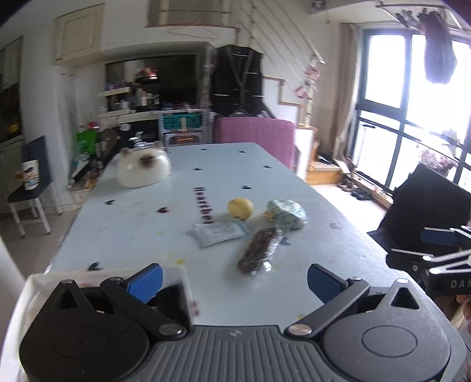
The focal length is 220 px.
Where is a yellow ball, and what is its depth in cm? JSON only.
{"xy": [239, 207], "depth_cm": 47.3}
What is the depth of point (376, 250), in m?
0.403
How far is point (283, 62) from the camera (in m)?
1.668
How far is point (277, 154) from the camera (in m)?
1.930
